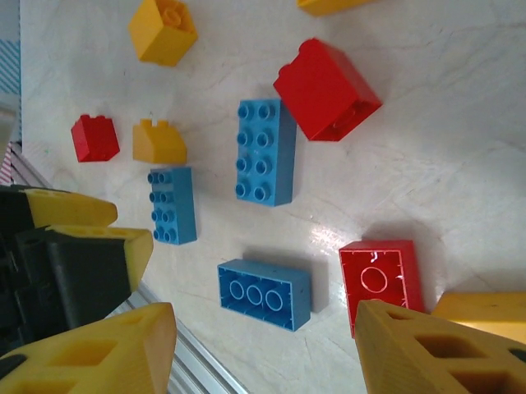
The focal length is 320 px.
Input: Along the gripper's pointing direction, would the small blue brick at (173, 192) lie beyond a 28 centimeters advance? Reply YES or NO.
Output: NO.
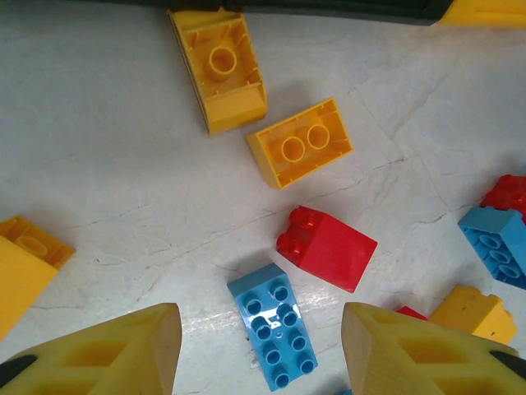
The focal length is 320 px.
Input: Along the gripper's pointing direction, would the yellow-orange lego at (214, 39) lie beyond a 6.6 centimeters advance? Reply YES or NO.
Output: YES.
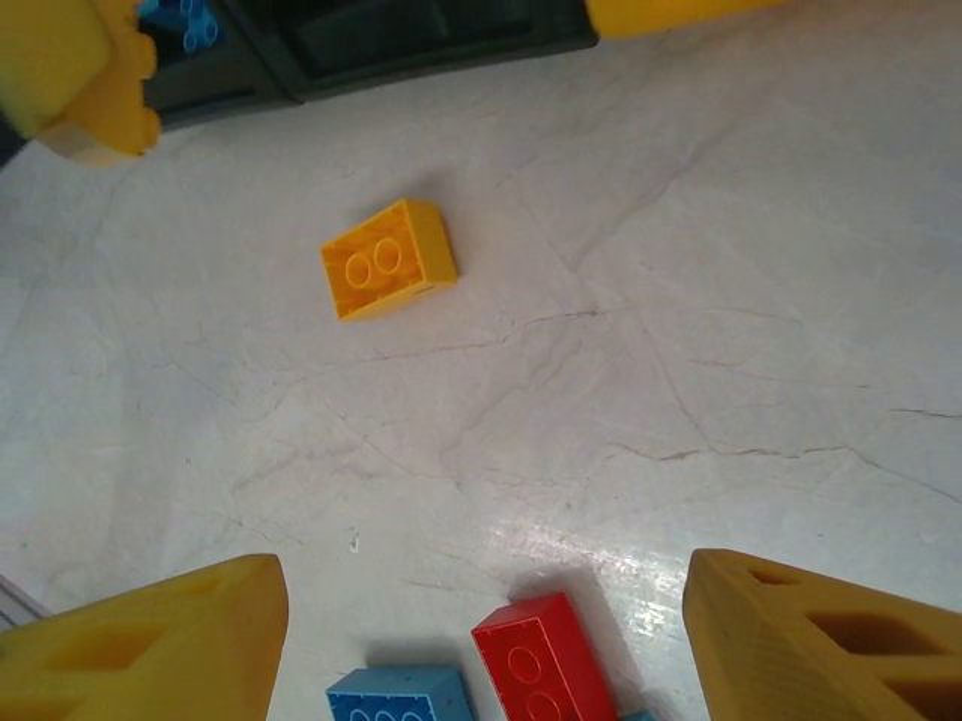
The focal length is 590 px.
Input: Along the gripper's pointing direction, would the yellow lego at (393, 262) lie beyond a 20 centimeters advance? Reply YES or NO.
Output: NO.
